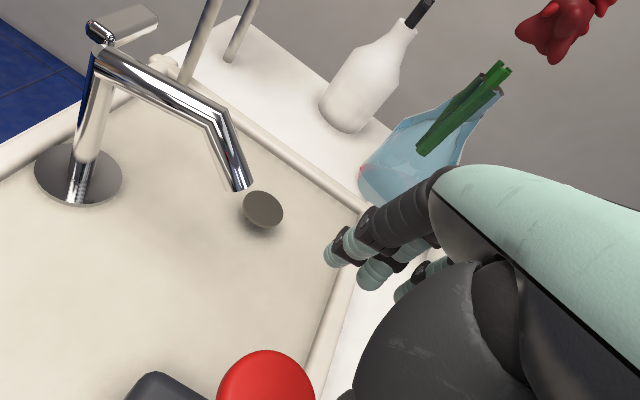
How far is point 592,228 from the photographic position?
0.064 metres

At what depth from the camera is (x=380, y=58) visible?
30.89 inches

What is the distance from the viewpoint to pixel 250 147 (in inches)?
26.45

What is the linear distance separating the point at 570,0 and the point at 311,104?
1.642ft

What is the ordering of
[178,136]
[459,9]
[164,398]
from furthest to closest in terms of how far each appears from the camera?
[459,9], [178,136], [164,398]

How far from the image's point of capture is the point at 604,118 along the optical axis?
124.8cm

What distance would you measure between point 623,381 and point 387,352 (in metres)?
0.040

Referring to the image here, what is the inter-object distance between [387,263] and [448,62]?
1.237 m

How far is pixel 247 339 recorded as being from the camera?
1.556ft

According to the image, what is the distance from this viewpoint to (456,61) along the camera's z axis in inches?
50.20

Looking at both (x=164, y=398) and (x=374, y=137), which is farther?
(x=374, y=137)

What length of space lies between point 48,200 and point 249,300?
25.0cm

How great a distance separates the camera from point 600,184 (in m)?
1.371

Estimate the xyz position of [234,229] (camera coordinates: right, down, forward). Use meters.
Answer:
(-0.116, 0.040, 0.557)

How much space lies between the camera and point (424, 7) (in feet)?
2.291

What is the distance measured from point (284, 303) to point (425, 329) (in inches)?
18.60

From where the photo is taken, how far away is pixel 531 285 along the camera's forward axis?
6.5 cm

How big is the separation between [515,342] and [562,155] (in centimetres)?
150.5

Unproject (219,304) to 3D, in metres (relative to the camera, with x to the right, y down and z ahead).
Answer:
(-0.118, 0.123, 0.481)

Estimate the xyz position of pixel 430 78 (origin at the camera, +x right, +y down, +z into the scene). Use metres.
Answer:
(0.358, -0.394, 1.329)

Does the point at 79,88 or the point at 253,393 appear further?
the point at 79,88

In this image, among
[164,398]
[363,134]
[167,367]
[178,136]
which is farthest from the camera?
[363,134]

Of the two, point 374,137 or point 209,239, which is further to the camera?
point 374,137
